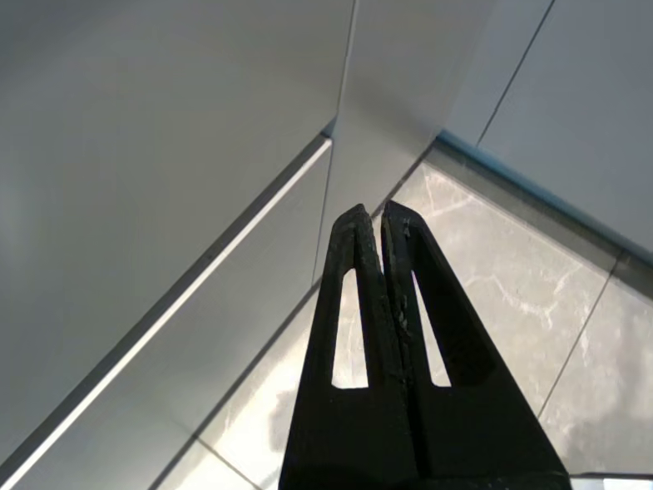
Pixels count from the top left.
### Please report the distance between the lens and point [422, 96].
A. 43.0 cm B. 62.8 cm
B

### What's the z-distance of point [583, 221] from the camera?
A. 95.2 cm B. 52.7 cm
A

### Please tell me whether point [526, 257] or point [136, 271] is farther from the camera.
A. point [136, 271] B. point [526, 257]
B

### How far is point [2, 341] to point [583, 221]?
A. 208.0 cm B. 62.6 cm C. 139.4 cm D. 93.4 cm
D

